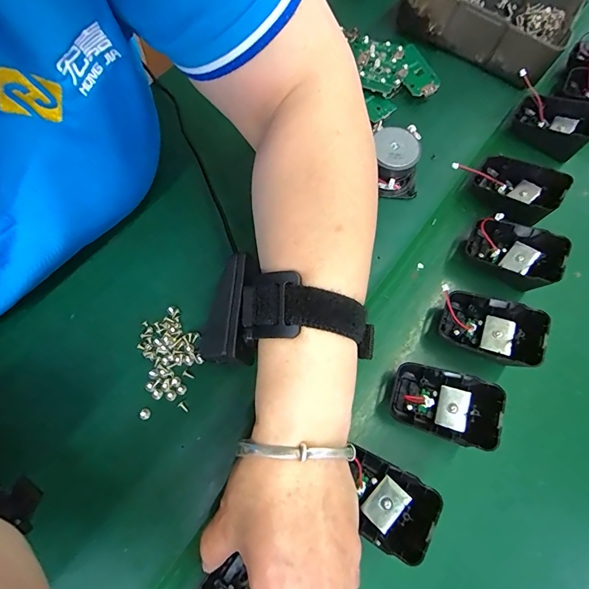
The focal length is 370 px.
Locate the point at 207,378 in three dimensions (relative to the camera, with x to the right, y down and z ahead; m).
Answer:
(-0.063, 0.061, 0.269)

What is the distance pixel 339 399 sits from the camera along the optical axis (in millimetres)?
192

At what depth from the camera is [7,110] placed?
185 millimetres

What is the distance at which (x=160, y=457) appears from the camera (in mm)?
252

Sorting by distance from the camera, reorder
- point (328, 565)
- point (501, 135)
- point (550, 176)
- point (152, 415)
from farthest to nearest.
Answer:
point (501, 135), point (550, 176), point (152, 415), point (328, 565)

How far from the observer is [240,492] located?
18.7 cm

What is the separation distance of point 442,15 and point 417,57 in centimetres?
4.4

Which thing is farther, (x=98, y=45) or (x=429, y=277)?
(x=429, y=277)

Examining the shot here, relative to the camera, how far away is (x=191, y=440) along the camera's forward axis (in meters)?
0.25

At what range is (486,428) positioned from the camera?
9.51 inches

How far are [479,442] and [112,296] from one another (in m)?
0.28

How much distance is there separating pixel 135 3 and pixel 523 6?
438 millimetres

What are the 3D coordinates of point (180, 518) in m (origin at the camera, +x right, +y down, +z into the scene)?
(-0.075, 0.146, 0.242)

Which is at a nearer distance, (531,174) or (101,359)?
(101,359)

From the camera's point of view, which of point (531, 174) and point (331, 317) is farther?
point (531, 174)

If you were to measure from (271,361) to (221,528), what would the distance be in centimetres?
9.6

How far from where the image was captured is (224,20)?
0.17 metres

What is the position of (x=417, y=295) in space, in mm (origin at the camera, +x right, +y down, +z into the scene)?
(102, 1, 307)

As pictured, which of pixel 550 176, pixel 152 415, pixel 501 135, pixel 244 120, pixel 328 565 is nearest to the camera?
pixel 328 565

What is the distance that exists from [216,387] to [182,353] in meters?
0.04

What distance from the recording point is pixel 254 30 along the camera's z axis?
0.587ft

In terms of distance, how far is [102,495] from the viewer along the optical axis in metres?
0.24

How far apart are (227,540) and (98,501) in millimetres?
100
